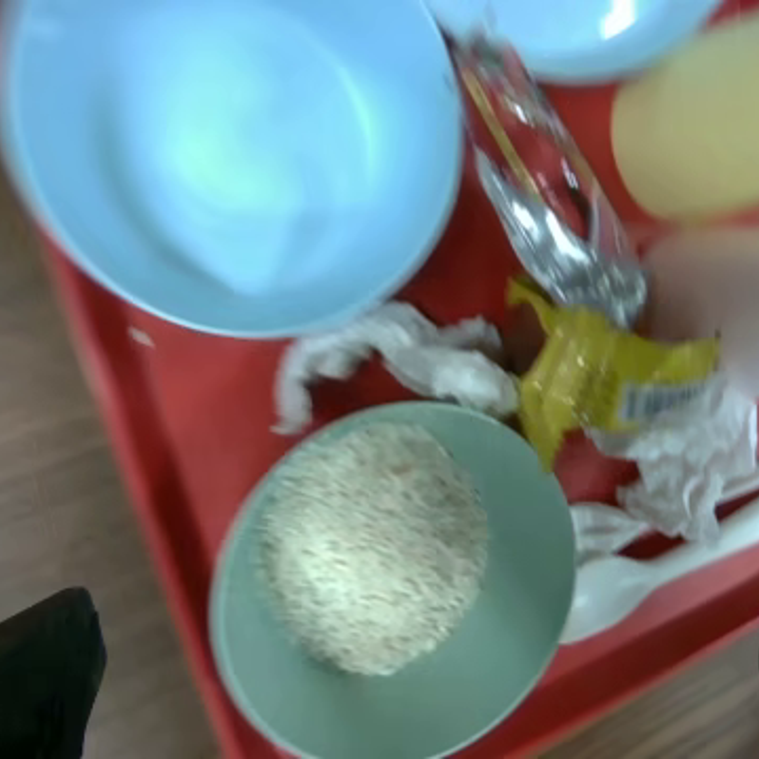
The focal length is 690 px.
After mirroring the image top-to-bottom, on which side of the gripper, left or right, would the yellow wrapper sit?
Right

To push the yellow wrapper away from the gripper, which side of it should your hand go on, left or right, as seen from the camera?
Left

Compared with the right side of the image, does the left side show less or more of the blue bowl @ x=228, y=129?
More

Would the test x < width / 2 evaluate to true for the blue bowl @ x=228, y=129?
Yes

